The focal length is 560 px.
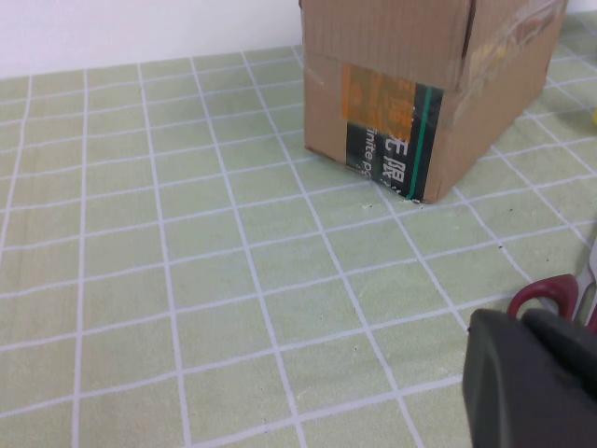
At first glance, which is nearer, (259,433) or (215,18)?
(259,433)

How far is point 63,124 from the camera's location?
1.505 feet

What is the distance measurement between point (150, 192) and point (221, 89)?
0.15m

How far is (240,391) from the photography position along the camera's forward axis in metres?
0.27

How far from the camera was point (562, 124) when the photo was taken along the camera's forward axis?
16.87 inches

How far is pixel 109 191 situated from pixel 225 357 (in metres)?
0.17

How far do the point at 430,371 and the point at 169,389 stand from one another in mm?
125

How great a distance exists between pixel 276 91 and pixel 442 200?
19.3cm

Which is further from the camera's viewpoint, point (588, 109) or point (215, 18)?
point (215, 18)

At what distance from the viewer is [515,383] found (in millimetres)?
79

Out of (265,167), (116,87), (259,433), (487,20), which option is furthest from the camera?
(116,87)

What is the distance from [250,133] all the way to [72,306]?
0.20m

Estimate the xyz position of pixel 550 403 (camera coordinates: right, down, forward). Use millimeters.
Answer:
(33, 21, 73)

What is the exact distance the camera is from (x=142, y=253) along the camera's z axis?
0.34 metres

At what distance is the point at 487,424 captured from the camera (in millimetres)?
67

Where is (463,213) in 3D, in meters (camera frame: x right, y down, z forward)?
(0.106, -0.015, 0.358)

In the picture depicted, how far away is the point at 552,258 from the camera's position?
325mm

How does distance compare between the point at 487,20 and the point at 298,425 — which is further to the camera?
the point at 487,20

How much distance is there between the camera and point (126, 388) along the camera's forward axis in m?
0.27

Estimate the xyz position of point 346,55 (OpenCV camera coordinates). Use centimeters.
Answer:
(3.0, -10.7, 33.7)

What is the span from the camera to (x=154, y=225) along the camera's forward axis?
0.36 metres

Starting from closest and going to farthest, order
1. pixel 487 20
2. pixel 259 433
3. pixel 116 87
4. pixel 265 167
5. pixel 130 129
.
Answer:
1. pixel 259 433
2. pixel 487 20
3. pixel 265 167
4. pixel 130 129
5. pixel 116 87
